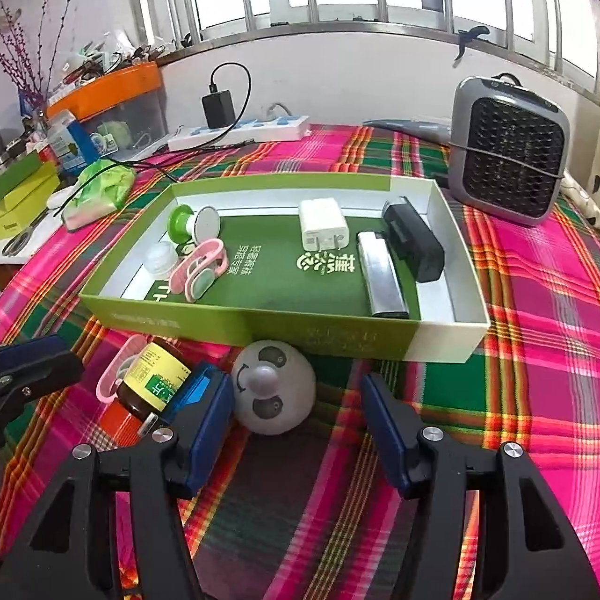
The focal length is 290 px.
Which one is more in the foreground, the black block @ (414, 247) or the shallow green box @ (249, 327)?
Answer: the shallow green box
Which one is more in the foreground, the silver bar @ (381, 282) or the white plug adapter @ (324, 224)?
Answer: the silver bar
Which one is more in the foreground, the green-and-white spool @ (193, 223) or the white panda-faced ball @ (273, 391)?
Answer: the white panda-faced ball
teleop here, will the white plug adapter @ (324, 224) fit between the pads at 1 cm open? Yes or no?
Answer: no
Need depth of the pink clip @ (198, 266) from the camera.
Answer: 7.0 in
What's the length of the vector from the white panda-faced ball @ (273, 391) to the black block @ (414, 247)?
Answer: 4.7 in
